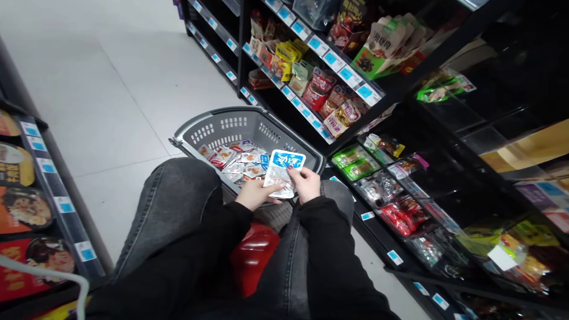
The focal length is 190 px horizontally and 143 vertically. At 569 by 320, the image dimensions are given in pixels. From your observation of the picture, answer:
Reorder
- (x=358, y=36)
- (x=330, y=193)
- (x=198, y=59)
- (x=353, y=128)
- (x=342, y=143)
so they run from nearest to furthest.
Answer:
(x=330, y=193)
(x=358, y=36)
(x=353, y=128)
(x=342, y=143)
(x=198, y=59)

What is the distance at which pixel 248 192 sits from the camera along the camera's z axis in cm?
36.5

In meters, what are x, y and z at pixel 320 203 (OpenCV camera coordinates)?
(0.069, 0.108, 0.353)

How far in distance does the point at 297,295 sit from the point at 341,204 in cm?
21.7

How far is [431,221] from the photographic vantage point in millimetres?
842

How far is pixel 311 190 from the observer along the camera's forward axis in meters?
0.367

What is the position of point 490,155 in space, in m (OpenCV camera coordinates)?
(0.516, -0.015, 0.429)

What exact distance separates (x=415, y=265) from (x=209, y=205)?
105.0cm

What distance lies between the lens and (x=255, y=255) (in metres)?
0.445

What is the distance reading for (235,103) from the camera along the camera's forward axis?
129.9cm

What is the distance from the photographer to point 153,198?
0.354 m

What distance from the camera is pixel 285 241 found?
1.277 feet

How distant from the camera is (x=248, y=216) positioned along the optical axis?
0.351m

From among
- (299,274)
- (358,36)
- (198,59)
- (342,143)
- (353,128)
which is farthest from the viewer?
(198,59)

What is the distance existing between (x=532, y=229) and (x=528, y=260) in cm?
12.2

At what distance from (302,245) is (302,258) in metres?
0.029

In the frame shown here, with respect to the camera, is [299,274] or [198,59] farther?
[198,59]

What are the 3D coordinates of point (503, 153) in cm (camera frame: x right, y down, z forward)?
(52.7, -2.3, 40.9)

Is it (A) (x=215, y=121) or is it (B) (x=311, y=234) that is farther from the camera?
(A) (x=215, y=121)

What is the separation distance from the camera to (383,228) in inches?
35.65

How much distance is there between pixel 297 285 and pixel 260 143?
0.788 m

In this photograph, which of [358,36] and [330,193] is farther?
[358,36]

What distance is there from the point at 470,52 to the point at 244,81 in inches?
39.24
